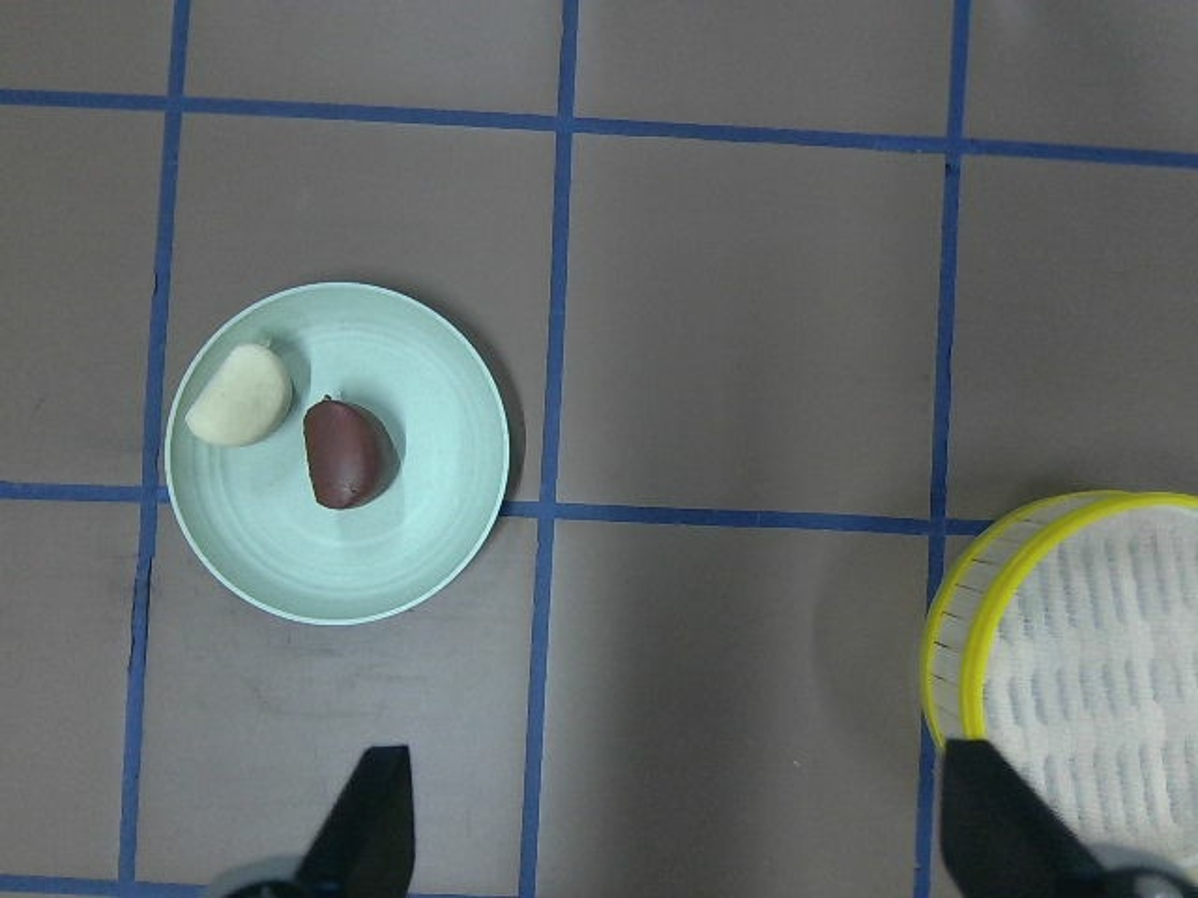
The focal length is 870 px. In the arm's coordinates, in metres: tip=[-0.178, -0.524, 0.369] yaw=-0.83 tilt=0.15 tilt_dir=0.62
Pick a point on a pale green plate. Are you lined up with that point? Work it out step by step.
Pale green plate: at (360, 345)
Going straight down, the gripper lands at: (614, 568)
Offset right in the picture ≈ -0.156 m
Offset up in the picture ≈ 0.140 m
Picture right, in the arm's axes = (cos(yaw), sin(yaw)) = (cos(-0.83), sin(-0.83)) = (0.675, -0.738)
Picture up, in the arm's axes = (-sin(yaw), cos(yaw)) = (0.738, 0.675)
Move = offset right · picture right + offset up · picture up = -0.156 · (0.675, -0.738) + 0.140 · (0.738, 0.675) = (-0.002, 0.210) m
Target = tip + move = (-0.178, -0.524) + (-0.002, 0.210) = (-0.180, -0.314) m
Length of the move = √((-0.002)² + 0.210²) = 0.210 m
Lined up (within 0.02 m)? 0.210 ≥ 0.02, so no
